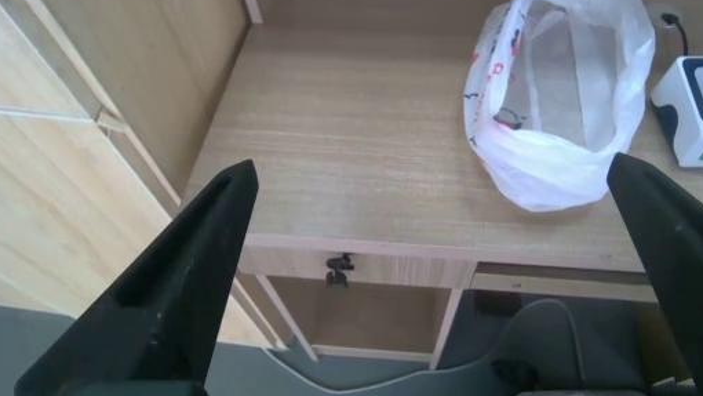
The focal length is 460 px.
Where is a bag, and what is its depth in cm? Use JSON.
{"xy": [561, 60], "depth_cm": 59.9}
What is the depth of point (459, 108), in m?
0.560
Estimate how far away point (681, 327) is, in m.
0.098
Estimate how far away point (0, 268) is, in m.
0.796
